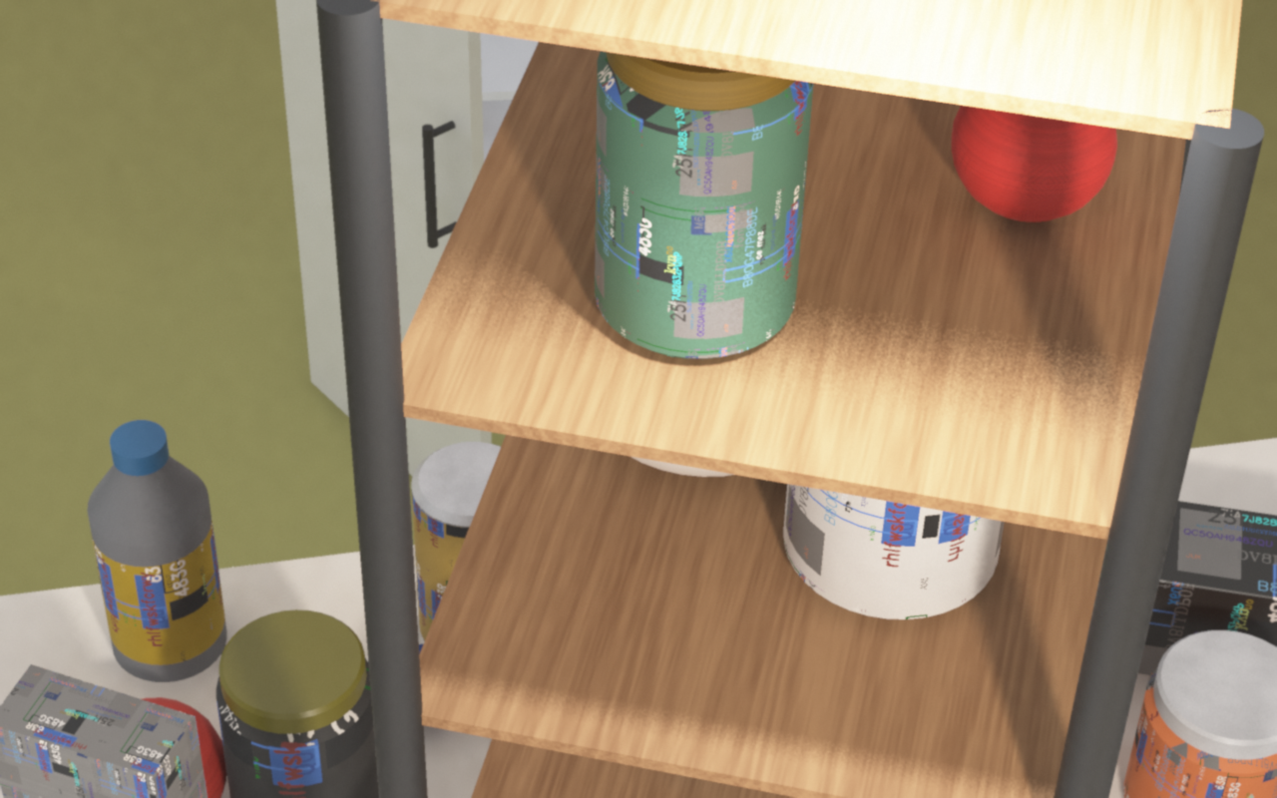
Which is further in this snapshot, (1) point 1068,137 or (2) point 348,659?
(2) point 348,659

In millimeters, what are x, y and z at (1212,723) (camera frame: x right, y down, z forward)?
(295, 167, 1297)

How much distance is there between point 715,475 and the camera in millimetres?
1061

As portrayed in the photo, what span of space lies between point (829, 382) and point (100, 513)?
0.603 meters

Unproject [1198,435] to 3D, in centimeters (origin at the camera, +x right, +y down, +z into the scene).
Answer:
(65.2, 4.2, 293.8)

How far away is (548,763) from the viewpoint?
1179mm

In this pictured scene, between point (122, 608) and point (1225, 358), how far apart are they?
6.308ft

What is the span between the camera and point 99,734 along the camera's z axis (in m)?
1.179

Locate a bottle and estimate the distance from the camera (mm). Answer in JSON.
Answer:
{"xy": [157, 559], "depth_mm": 1368}

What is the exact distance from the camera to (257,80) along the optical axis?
3.415 m

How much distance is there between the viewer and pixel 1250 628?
1.412 metres

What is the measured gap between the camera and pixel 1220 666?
1325 mm

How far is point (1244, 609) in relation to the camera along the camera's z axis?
1.403 meters

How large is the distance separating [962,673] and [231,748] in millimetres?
442

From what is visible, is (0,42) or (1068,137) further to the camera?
(0,42)

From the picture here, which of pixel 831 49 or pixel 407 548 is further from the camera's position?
pixel 407 548

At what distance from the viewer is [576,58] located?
1.026 meters

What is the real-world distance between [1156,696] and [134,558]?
55.0cm
